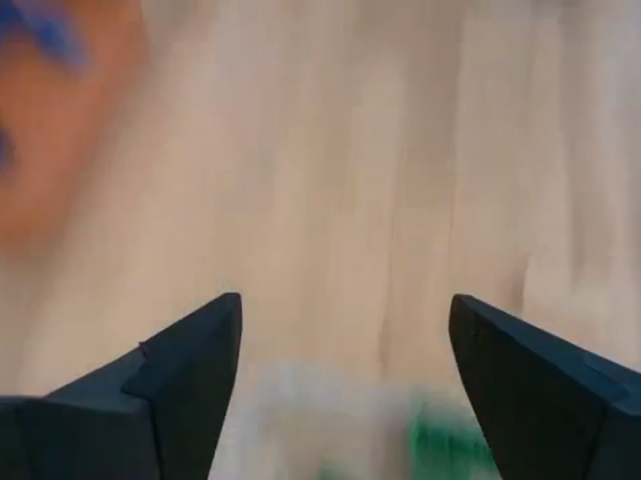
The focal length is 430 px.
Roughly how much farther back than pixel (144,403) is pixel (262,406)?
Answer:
About 23.3 cm.
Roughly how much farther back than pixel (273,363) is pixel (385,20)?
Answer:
About 11.0 cm.
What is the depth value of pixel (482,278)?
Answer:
It's roughly 33.6 cm from the lens.
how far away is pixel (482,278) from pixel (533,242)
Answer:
Approximately 5.5 cm.
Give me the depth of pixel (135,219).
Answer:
I'd say 32.9 cm.
